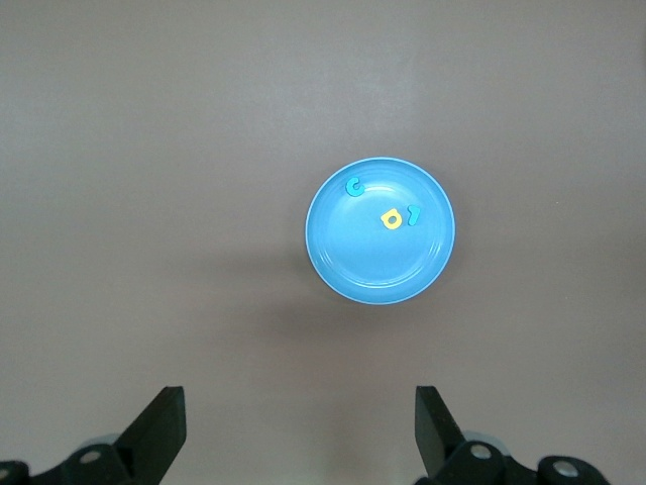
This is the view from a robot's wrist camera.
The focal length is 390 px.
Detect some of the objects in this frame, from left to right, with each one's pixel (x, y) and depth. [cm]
- teal letter: [353, 188], 52.0 cm
- blue plate: [379, 230], 53.4 cm
- yellow letter: [392, 219], 53.1 cm
- teal letter: [414, 211], 52.5 cm

